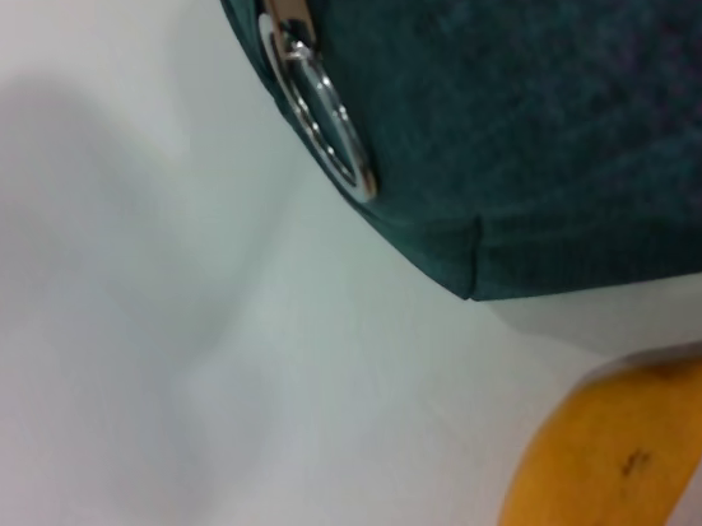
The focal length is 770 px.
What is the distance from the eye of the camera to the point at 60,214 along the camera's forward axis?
0.282 m

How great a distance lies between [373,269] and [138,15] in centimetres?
13.7

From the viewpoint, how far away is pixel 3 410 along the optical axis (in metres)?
0.271

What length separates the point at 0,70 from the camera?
0.304 m

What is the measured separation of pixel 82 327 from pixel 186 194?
59 millimetres

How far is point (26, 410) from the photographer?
26.9 cm

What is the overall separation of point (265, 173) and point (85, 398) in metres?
0.098

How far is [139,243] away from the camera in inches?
10.67

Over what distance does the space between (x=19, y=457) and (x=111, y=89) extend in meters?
0.135

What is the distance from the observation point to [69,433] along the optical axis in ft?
0.861

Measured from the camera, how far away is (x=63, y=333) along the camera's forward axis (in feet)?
0.890

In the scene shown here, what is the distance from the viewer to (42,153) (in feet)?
0.953

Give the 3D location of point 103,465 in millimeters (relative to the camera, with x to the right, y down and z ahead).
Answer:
(-82, 67, 256)

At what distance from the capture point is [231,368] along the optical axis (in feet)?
0.826

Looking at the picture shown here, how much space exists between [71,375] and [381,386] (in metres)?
0.110

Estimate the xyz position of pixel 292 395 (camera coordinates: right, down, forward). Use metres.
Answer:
(-0.019, 0.042, 0.244)

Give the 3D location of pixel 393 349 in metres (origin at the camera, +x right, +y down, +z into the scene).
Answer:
(0.013, 0.027, 0.238)

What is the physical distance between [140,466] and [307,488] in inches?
2.27

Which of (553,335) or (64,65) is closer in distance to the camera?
(553,335)
